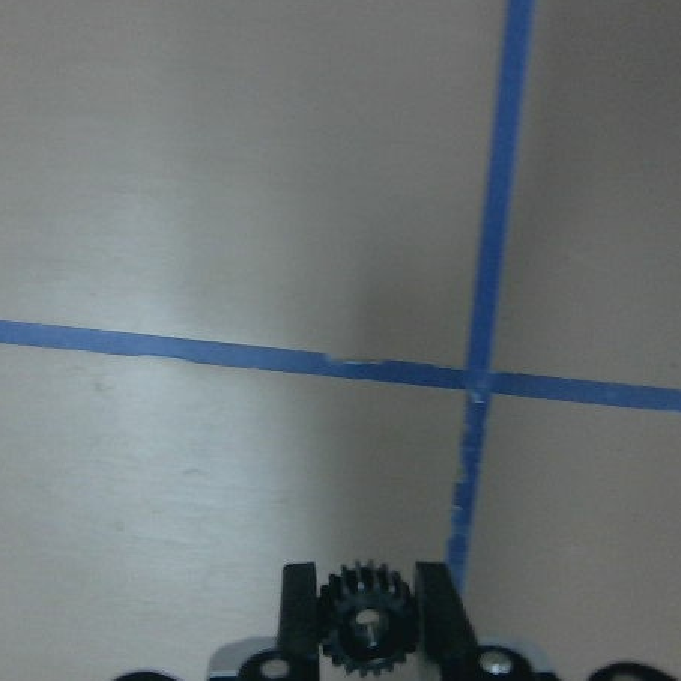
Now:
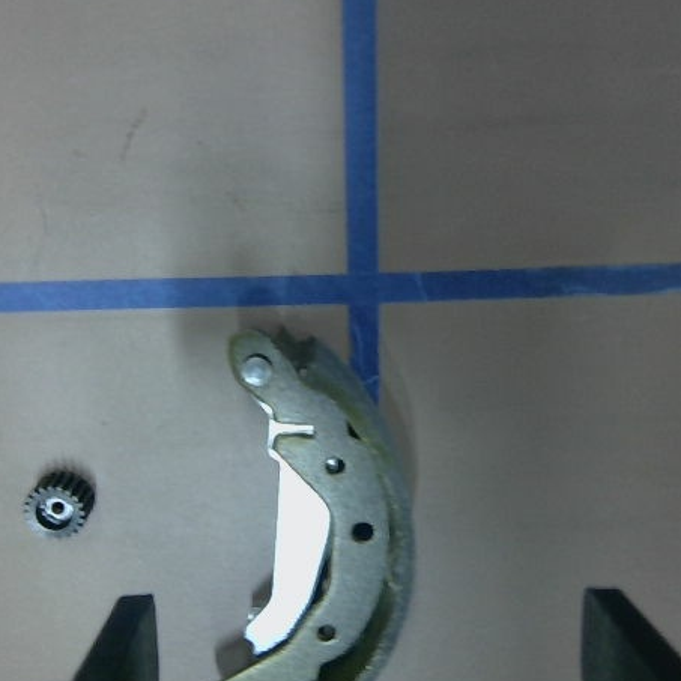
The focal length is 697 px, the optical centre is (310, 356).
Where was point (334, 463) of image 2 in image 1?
out of view
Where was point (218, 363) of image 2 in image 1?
out of view
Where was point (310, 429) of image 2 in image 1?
out of view
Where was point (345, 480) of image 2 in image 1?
out of view
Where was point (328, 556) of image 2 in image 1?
out of view
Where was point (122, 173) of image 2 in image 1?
out of view
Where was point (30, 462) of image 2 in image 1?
out of view
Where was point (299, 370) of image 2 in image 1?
out of view
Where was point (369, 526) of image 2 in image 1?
out of view
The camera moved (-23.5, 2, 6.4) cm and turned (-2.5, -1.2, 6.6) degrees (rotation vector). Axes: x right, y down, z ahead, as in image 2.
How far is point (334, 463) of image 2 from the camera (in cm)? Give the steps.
Same point in image 1: out of view, so can't triangulate
Estimated depth ~ 23.0 cm
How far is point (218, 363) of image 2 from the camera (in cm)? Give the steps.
Same point in image 1: out of view, so can't triangulate
Estimated depth ~ 23.4 cm
